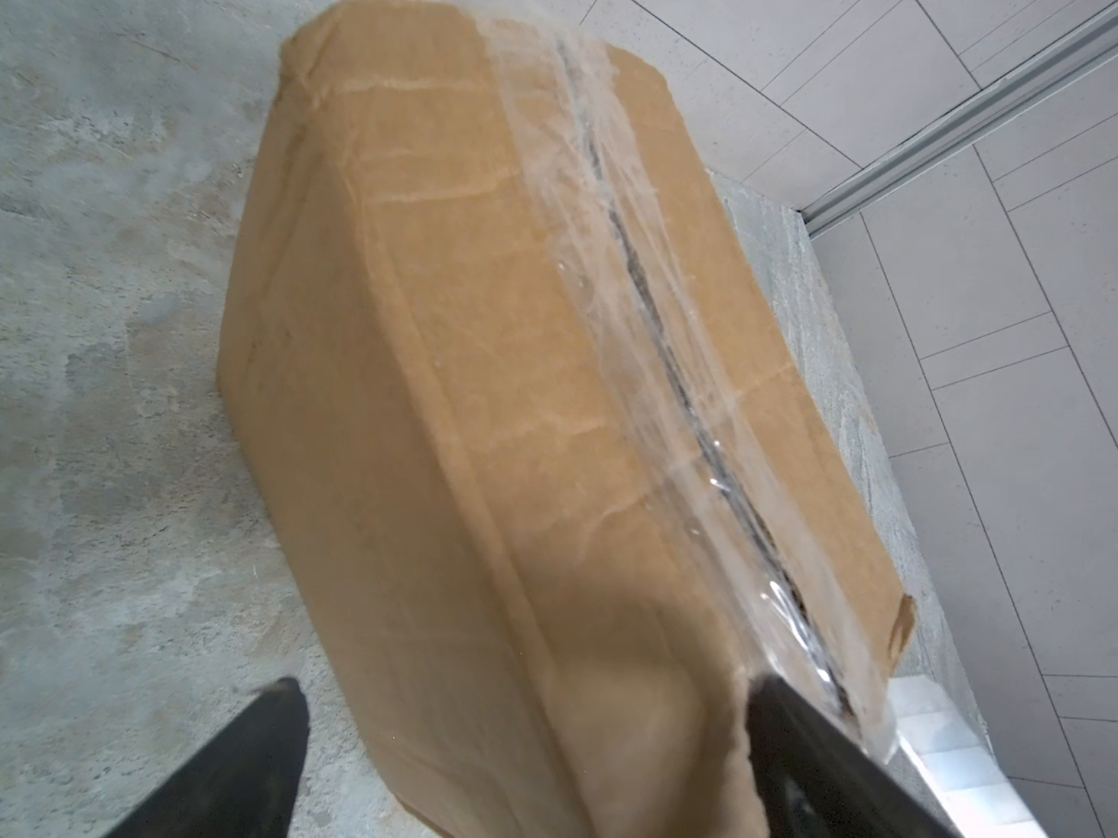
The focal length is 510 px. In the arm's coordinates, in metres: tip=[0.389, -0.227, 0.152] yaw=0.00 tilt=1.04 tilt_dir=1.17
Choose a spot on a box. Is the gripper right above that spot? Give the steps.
Box: at (573, 527)
Going straight down, the gripper lands at: (521, 705)
Gap right in the image ≈ 0.000 m
Gap up in the image ≈ 0.027 m
Image right, in the arm's axes = (cos(yaw), sin(yaw)) = (cos(0.00), sin(0.00)) = (1.000, 0.000)
Image up, in the arm's axes = (-sin(yaw), cos(yaw)) = (0.000, 1.000)
Move = gap right × image right + gap up × image up = 0.000 × (1.000, 0.000) + 0.027 × (0.000, 1.000) = (0.000, 0.027) m
Target = tip + move = (0.389, -0.227) + (0.000, 0.027) = (0.389, -0.200) m
Distance to move = √(0.000² + 0.027²) = 0.027 m
Lined up (within 0.02 m)? 0.027 ≥ 0.02, so no
